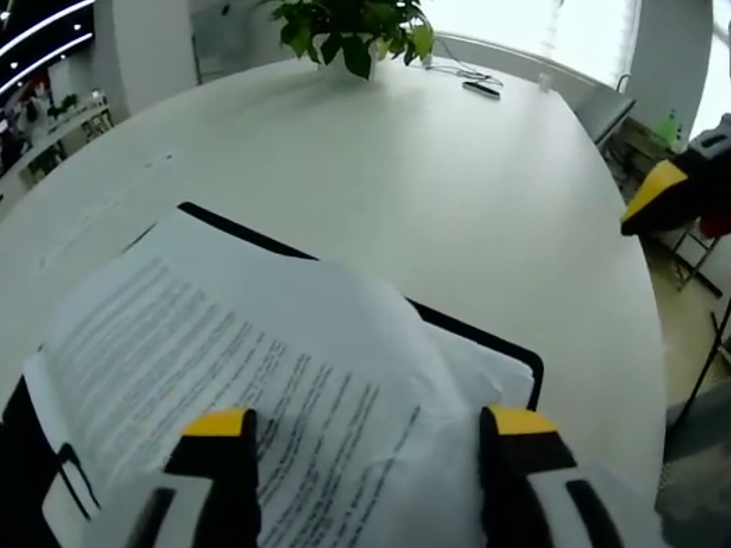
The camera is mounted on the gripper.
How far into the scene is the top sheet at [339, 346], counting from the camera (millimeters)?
141

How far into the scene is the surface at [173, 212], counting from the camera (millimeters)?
221

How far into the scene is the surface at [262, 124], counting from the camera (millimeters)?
378

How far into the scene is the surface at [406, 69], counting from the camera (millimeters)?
785

